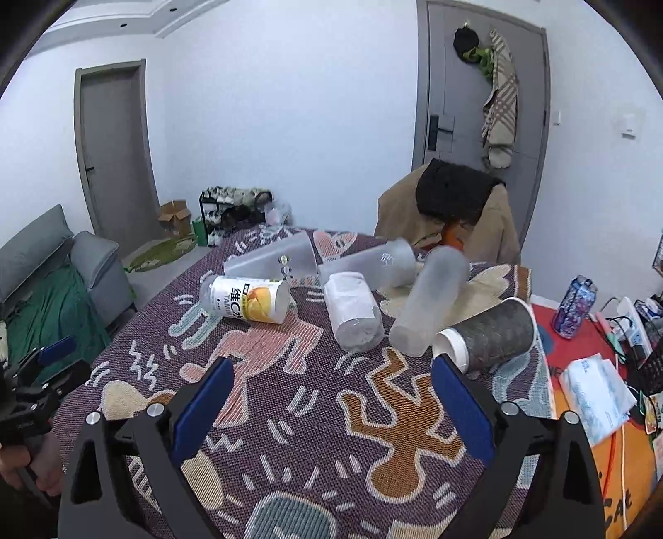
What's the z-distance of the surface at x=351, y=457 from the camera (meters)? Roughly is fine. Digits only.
0.22
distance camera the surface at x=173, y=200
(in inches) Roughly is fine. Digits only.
90
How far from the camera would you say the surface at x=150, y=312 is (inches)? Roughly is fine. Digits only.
14
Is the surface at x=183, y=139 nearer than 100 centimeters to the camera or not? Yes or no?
No.
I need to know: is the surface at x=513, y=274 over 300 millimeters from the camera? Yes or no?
Yes.
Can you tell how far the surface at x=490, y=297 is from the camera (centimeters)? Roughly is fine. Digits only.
42
